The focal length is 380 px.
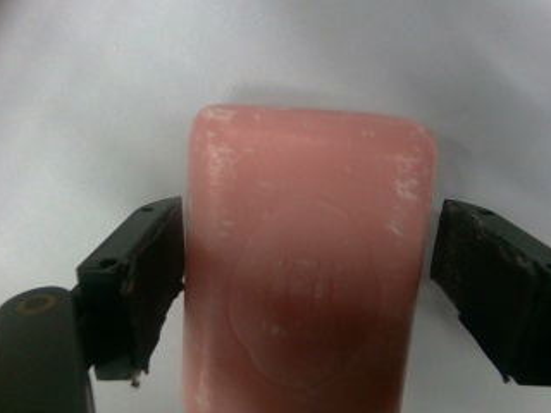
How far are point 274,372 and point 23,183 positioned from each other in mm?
87

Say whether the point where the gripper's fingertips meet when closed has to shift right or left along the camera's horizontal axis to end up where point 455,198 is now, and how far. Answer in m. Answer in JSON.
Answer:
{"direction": "right", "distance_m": 0.043}

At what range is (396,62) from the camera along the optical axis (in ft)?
0.326

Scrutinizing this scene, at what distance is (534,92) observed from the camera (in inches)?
3.97

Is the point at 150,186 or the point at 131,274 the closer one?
the point at 131,274

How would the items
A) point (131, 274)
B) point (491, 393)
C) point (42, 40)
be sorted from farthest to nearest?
1. point (491, 393)
2. point (42, 40)
3. point (131, 274)

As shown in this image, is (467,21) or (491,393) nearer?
(467,21)

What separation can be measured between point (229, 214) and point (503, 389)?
0.110m

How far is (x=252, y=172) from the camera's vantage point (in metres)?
0.065

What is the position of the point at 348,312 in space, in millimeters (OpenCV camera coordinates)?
(13, 19, 68)

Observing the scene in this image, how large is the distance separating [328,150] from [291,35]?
0.049m

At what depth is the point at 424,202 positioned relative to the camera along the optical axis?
0.216 ft

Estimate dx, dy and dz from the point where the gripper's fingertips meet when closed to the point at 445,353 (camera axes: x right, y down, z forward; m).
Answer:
(0.044, 0.039, 0.002)

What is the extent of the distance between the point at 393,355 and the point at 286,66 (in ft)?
0.242

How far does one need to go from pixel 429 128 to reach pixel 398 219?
4.8 centimetres

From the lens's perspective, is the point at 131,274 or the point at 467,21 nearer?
the point at 131,274

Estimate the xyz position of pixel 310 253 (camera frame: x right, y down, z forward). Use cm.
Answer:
(0.6, 0.8, 6.6)

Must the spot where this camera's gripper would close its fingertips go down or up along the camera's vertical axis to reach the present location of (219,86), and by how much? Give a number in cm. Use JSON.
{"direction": "up", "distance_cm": 3.8}

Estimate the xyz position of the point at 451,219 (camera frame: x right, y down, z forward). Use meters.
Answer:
(0.041, 0.003, 0.087)

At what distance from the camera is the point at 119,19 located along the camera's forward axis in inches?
3.79

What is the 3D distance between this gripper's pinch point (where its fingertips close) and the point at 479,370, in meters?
0.071

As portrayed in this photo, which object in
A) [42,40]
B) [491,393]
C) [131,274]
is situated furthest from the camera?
[491,393]

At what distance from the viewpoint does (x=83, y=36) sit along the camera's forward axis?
97 mm

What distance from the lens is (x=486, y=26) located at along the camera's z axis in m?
0.098

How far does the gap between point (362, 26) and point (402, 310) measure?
72mm

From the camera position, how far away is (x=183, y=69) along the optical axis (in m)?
0.099

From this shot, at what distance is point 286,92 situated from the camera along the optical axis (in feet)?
0.328
